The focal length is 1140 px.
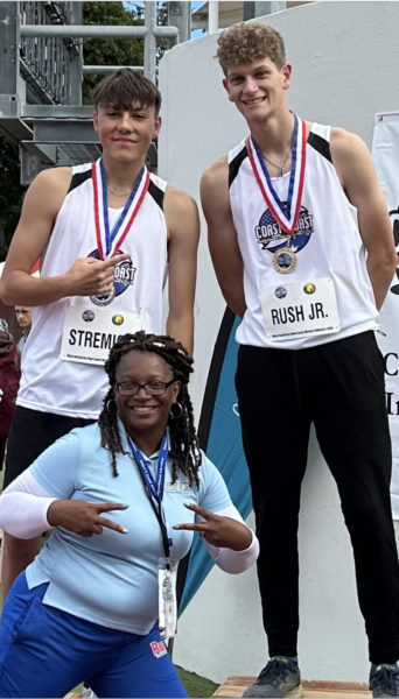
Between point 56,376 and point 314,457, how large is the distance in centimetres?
152

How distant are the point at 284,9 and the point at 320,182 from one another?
1818mm

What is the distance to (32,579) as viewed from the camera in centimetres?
288

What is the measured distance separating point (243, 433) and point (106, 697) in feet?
3.19

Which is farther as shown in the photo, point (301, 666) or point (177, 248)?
point (301, 666)

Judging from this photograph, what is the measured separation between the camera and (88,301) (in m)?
3.43

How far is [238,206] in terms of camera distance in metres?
3.55

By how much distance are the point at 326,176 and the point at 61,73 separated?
781 centimetres

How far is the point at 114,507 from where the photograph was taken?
2.75 meters

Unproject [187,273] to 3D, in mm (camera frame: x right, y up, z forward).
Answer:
(-38, 236, 3512)

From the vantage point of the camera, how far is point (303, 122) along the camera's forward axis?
3.55 meters

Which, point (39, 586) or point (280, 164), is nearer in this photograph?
point (39, 586)

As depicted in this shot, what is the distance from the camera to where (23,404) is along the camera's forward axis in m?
3.46

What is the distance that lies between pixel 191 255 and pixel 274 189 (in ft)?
1.08

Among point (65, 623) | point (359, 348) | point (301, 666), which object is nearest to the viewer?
point (65, 623)

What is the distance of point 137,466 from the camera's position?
2.90 m

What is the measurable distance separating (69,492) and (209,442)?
2.19 meters

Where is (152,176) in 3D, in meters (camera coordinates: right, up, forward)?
(-0.15, 0.54, 3.57)

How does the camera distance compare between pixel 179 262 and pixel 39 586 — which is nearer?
pixel 39 586

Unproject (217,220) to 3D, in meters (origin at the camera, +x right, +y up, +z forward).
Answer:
(0.06, 0.41, 3.62)

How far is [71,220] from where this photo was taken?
11.3 feet

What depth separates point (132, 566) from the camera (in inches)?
112

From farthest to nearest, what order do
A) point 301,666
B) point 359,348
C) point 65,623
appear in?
point 301,666 → point 359,348 → point 65,623
